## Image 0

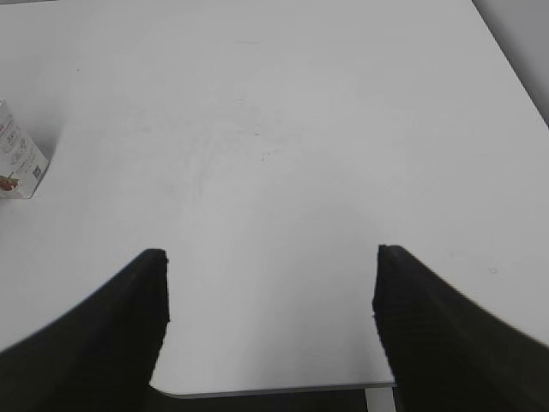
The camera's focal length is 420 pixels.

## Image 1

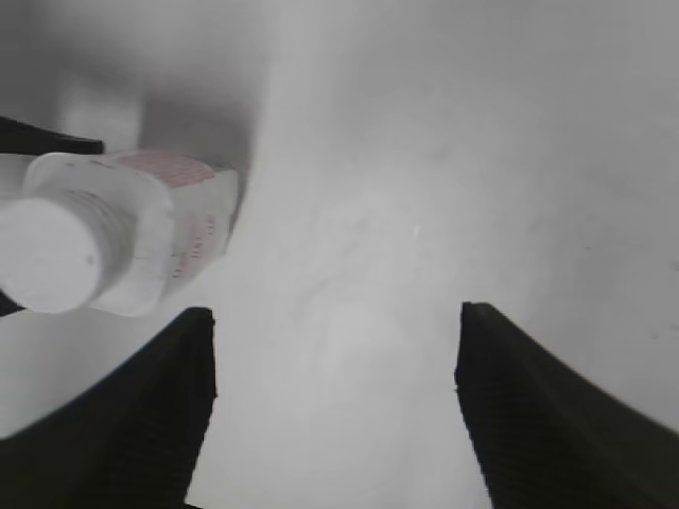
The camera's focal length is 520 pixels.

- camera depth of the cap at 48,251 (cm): 16.5
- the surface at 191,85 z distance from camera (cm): 26.9
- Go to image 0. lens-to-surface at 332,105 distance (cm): 49.5
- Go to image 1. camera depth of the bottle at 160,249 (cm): 19.3
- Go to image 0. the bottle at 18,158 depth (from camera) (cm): 41.1
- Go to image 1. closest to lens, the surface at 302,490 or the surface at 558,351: surface at 558,351
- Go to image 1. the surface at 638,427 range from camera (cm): 7.2
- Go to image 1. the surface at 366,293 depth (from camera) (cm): 28.2
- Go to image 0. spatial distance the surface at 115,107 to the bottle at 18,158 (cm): 13.3
